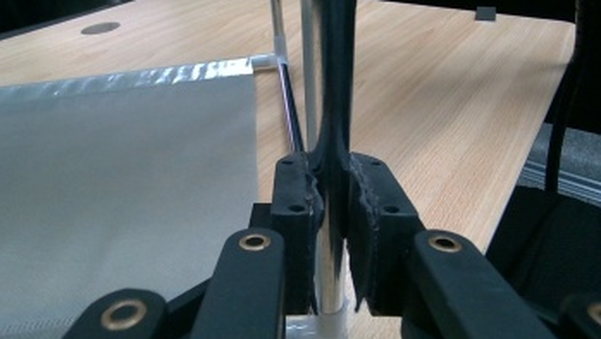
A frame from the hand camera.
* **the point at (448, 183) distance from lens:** 213 millimeters
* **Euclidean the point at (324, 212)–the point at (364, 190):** 12 millimeters
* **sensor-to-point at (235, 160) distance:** 242 millimeters
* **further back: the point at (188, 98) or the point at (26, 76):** the point at (26, 76)
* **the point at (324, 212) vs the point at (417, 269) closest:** the point at (417, 269)
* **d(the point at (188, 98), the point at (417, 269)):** 281 millimeters
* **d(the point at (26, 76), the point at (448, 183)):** 417 millimeters
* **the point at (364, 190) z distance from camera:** 89 millimeters
